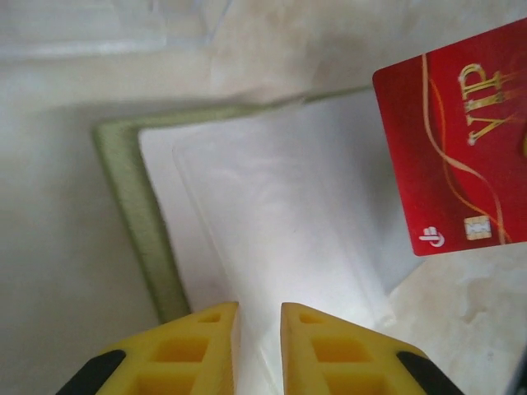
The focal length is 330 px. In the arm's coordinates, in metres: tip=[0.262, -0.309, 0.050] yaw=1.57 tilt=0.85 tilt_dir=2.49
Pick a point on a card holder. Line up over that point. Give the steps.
Card holder: pixel (272, 223)
Going straight down, the gripper lands at: (212, 305)
Offset right in the picture: about 0.020 m
Offset up in the picture: about 0.032 m
Picture right, in the arm's axes = (cos(yaw), sin(yaw)) = (cos(1.57), sin(1.57)) = (0.001, 1.000)
Picture up, in the arm's axes = (-sin(yaw), cos(yaw)) = (-1.000, 0.001)
Move = offset right * picture right + offset up * picture up = 0.020 * (0.001, 1.000) + 0.032 * (-1.000, 0.001) = (-0.032, 0.020) m
Goal = tip + move = (0.262, -0.309) + (-0.032, 0.020) = (0.230, -0.289) m
Distance to move = sqrt((-0.032)^2 + 0.020^2) = 0.038 m
Lined up already (within 0.02 m)? 0.038 >= 0.02, so no
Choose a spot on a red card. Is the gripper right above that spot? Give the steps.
Red card: pixel (457, 148)
Going straight down, the gripper lands at: (212, 305)
Offset right in the picture: about 0.074 m
Offset up in the picture: about 0.060 m
Picture right, in the arm's axes = (cos(yaw), sin(yaw)) = (cos(1.57), sin(1.57)) = (0.001, 1.000)
Picture up, in the arm's axes = (-sin(yaw), cos(yaw)) = (-1.000, 0.001)
Move = offset right * picture right + offset up * picture up = 0.074 * (0.001, 1.000) + 0.060 * (-1.000, 0.001) = (-0.060, 0.074) m
Goal = tip + move = (0.262, -0.309) + (-0.060, 0.074) = (0.202, -0.235) m
Distance to move = sqrt((-0.060)^2 + 0.074^2) = 0.095 m
Lined up (within 0.02 m)? 0.095 >= 0.02, so no
